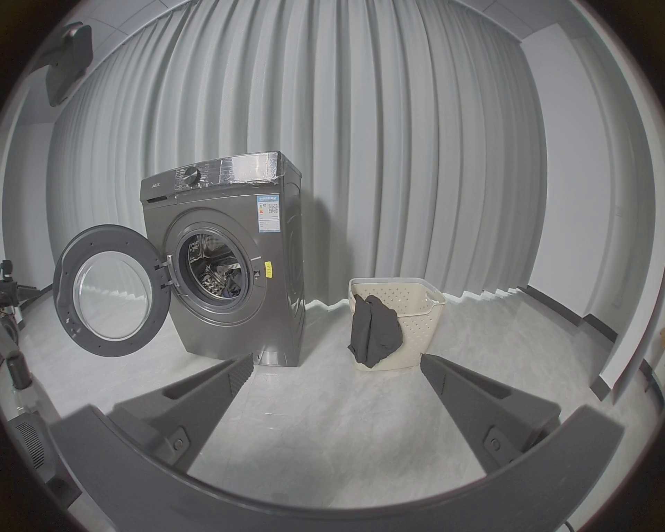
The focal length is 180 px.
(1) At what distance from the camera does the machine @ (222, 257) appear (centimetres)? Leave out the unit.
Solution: 85.2
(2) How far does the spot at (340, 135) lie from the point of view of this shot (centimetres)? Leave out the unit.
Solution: 87.8
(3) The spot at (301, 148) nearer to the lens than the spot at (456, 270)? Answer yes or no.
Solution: yes
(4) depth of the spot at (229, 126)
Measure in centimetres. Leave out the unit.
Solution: 78.7
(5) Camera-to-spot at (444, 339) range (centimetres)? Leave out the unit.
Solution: 87.4
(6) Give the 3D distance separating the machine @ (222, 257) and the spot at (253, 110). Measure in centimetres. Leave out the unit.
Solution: 88.0
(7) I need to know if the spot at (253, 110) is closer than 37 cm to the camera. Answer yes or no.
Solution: no
